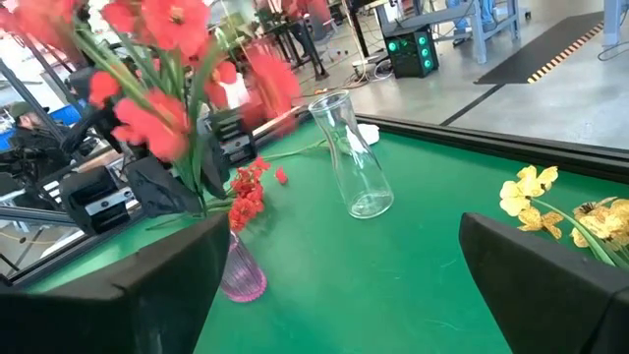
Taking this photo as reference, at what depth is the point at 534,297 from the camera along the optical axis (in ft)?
0.251

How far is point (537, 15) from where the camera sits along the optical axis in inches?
129.75

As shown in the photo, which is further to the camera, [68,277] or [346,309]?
[68,277]

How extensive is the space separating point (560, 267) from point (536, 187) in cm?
23.7

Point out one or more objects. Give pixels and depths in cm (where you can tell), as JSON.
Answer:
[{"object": "small red sprig", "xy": [249, 192], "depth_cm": 48.2}, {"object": "clear vase", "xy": [351, 156]}]

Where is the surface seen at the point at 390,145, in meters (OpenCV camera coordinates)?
(0.122, -0.047, 0.501)

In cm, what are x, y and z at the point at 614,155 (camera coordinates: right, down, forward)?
(26.7, -1.7, 28.0)

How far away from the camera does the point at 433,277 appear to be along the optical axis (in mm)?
267

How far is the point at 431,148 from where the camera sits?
44.2 cm

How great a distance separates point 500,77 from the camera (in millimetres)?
2470

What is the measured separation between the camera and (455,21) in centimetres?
293.8

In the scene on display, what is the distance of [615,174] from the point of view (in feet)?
0.902

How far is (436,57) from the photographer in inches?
124.44

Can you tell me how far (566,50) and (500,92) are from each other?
0.699 metres

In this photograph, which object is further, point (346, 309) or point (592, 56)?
point (592, 56)

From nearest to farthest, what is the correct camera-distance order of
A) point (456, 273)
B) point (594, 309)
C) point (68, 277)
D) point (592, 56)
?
point (594, 309) < point (456, 273) < point (68, 277) < point (592, 56)

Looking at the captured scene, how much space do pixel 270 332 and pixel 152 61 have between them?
238mm

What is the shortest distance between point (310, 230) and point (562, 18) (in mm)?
3794
